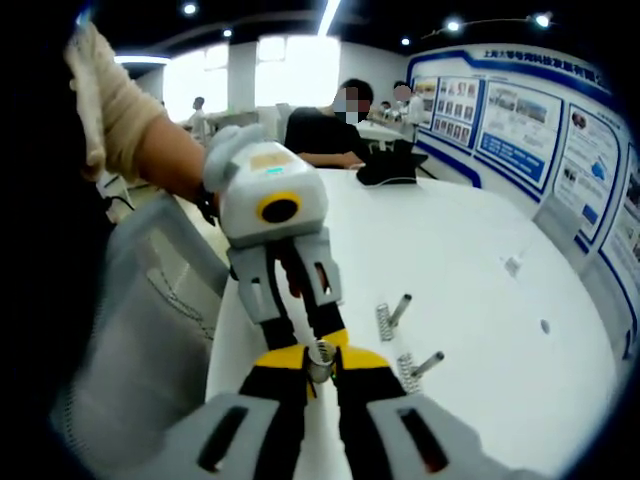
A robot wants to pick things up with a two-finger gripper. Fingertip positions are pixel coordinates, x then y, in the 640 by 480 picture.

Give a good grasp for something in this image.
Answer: [[407, 355], [445, 375]]

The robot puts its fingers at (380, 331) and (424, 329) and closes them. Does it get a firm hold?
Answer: No

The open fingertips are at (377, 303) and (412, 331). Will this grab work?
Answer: Yes

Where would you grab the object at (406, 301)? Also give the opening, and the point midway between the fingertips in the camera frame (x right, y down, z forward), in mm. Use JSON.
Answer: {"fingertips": [[394, 296], [398, 328]], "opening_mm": 49, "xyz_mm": [90, 80, 242]}

